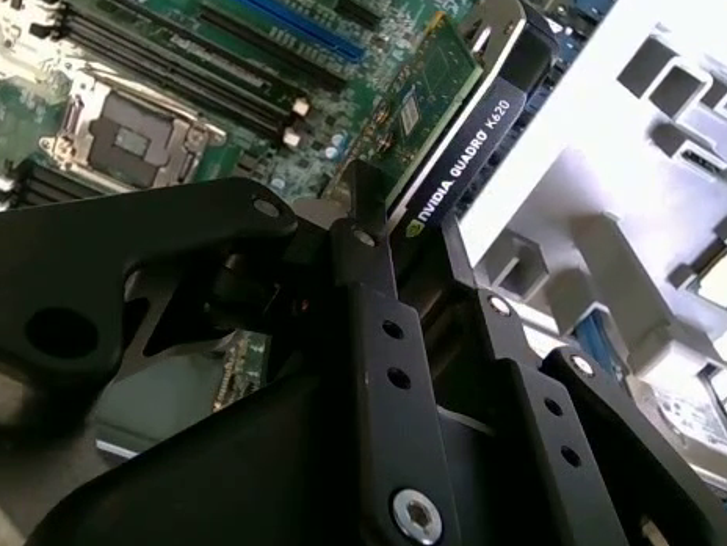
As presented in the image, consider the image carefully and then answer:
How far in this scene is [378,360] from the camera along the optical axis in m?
0.083

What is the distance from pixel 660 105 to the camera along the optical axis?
0.357 m

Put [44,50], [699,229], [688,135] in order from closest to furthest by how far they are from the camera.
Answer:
[44,50], [688,135], [699,229]

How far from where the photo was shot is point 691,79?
33.6 cm

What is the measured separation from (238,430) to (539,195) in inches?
14.84

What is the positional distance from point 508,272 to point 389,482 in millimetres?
377

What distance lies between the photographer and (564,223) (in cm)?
42.9

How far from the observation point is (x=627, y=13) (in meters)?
0.193

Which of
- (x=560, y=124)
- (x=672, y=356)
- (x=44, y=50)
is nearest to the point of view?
(x=560, y=124)

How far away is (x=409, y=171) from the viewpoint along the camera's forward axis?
0.434 ft

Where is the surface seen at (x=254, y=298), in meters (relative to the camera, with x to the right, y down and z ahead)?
(-0.019, 0.004, 0.107)

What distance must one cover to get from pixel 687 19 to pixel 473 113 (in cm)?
31.0

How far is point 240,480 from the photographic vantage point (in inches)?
2.67

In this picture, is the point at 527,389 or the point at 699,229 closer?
the point at 527,389

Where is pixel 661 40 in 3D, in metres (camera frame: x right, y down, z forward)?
(0.176, -0.138, 0.354)

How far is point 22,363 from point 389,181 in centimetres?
9.1

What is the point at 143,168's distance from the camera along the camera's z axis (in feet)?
1.277

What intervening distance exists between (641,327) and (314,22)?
24.7 cm

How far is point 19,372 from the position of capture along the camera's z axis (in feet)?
0.203

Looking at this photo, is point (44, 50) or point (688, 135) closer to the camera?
point (44, 50)

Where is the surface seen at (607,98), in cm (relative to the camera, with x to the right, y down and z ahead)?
(15.3, -10.9, 37.9)

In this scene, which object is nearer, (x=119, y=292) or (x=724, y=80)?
(x=119, y=292)

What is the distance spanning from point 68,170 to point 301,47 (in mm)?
170
